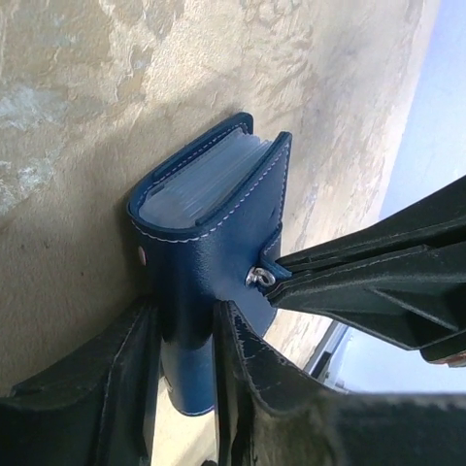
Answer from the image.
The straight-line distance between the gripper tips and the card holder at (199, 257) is 4 cm.
